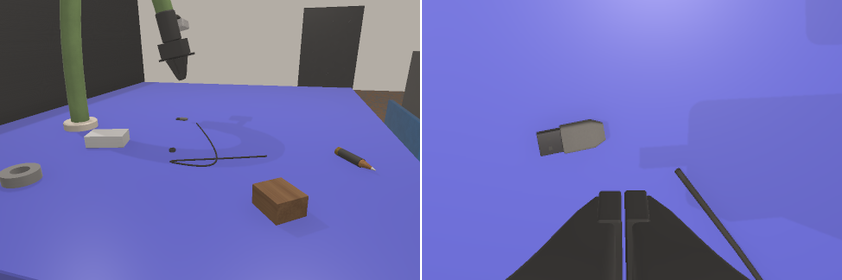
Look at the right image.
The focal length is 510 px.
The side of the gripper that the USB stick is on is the left.
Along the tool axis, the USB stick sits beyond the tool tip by 11 cm.
